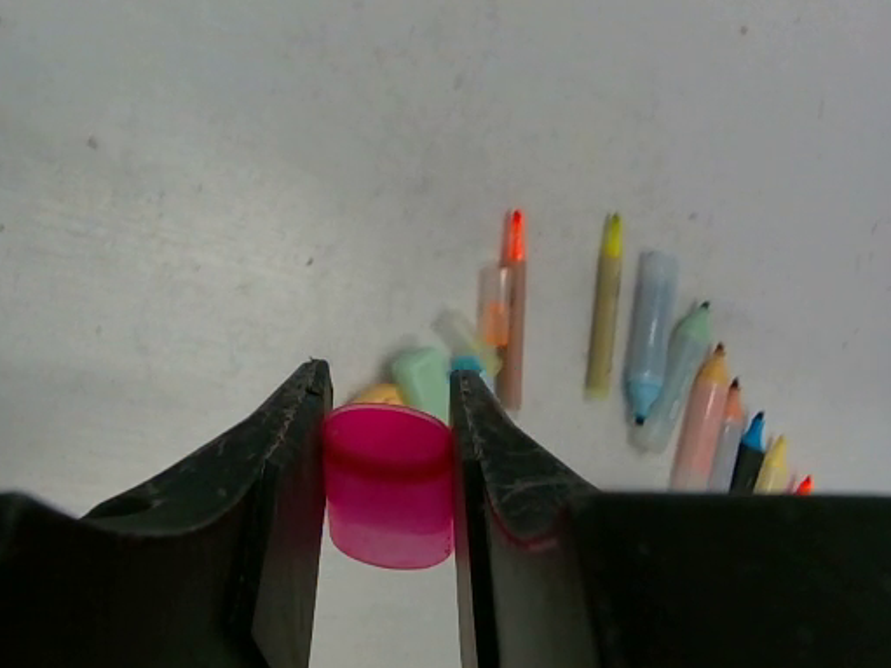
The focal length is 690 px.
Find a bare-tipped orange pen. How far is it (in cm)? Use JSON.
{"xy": [510, 382], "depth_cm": 34.7}
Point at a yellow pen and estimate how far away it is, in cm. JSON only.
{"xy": [607, 295], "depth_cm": 38.6}
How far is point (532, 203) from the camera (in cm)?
36.3
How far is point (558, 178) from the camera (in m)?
0.37
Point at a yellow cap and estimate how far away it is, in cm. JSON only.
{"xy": [614, 246], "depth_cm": 38.9}
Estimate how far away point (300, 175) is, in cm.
29.1
